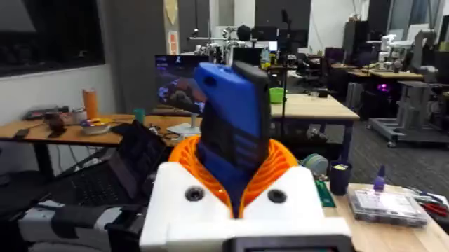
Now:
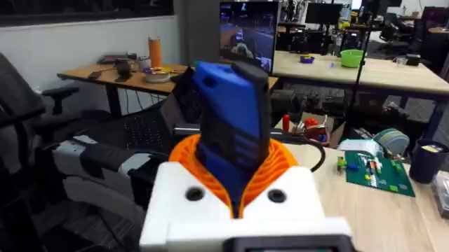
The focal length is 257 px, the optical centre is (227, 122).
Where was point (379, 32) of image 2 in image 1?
[294, 70]
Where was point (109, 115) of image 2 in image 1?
[44, 176]
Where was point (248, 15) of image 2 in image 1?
[182, 66]
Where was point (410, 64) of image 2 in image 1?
[321, 96]
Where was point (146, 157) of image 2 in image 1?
[117, 210]
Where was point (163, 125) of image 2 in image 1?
[115, 178]
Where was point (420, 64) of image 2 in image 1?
[329, 96]
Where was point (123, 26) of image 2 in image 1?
[51, 79]
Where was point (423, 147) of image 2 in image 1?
[334, 166]
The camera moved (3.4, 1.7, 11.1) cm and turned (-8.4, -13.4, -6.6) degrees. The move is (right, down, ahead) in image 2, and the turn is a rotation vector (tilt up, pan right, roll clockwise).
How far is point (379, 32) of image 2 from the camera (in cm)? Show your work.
Match in image 1: (294, 70)
Lens distortion: small
With the camera's turn undone = (294, 70) rotated by (8.4, 13.4, 6.6) degrees = (377, 35)
Parallax in y = 35 - 32 = 3 px, too small to triangulate
Estimated depth ~ 587.8 cm
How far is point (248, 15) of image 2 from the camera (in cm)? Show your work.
Match in image 1: (182, 66)
Lens distortion: small
With the camera's turn undone = (182, 66) rotated by (8.4, 13.4, 6.6) degrees = (251, 24)
Parallax in y = 24 - 15 = 9 px, too small to triangulate
Estimated depth ~ 155.7 cm
